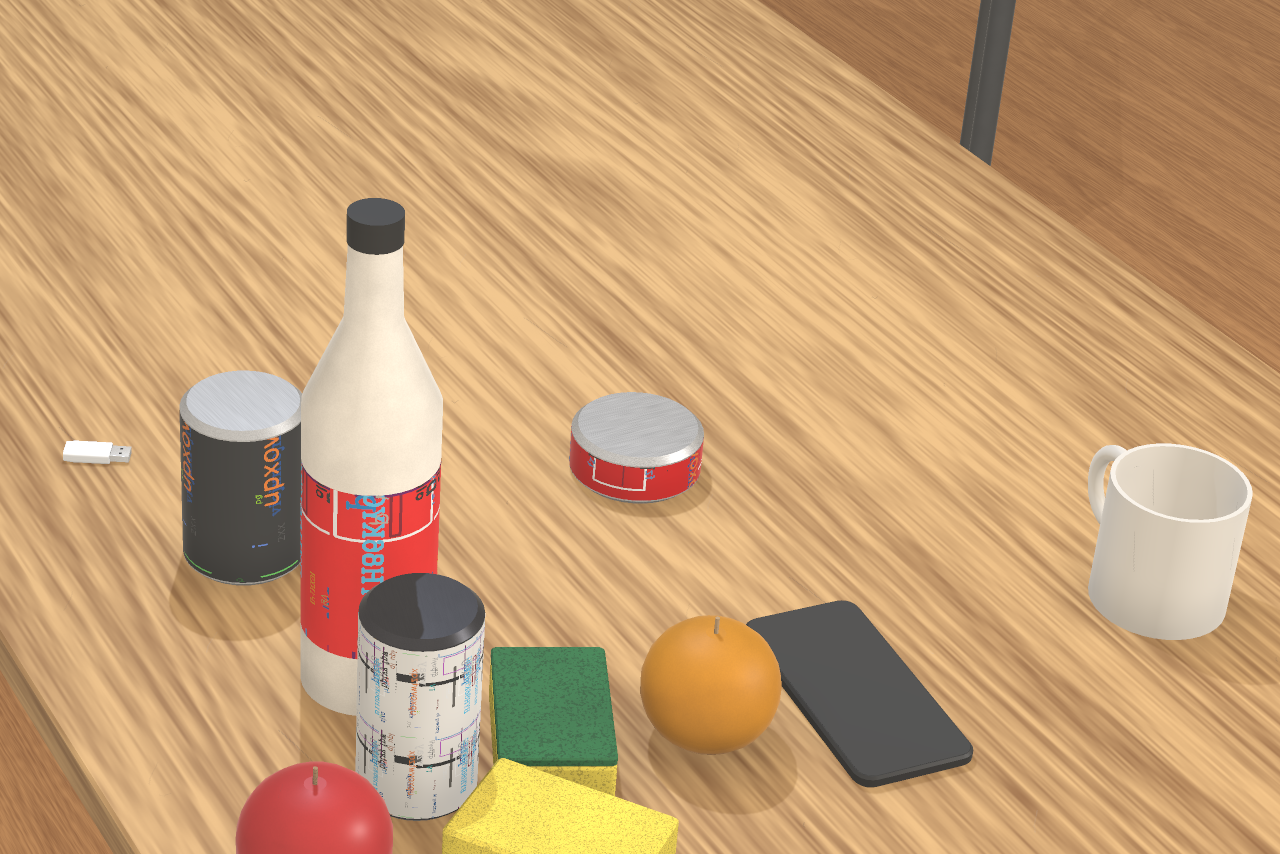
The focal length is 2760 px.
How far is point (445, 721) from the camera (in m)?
1.441
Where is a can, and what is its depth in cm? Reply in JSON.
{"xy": [420, 693], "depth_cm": 142.6}
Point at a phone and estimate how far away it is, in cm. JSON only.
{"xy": [861, 695], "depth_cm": 158.3}
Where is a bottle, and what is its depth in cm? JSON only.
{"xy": [365, 457], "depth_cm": 145.5}
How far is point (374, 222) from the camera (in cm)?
140.9
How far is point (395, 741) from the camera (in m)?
1.445
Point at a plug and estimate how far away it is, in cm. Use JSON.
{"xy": [95, 452], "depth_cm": 173.9}
